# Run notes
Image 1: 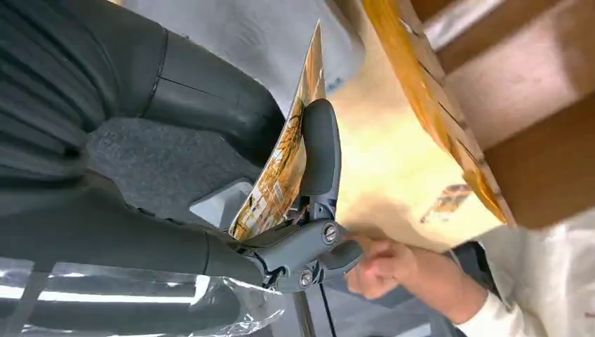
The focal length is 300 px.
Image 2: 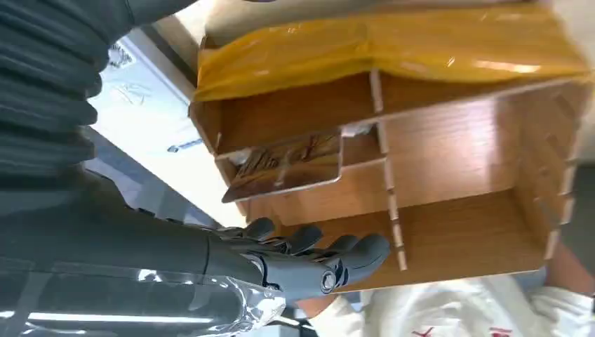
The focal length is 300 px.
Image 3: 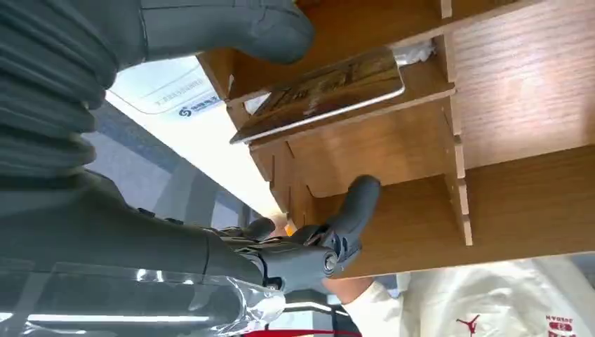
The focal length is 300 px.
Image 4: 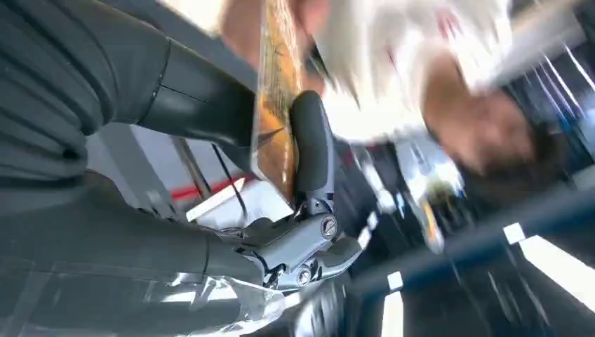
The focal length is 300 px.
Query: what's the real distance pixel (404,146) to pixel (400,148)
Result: That's roughly 1.7 cm.
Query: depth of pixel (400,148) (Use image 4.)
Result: That's 170.3 cm.
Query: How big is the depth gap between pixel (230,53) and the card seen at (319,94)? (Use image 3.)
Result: 5.1 cm.
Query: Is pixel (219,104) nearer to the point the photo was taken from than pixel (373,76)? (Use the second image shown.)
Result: no
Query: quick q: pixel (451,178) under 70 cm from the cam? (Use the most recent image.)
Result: no
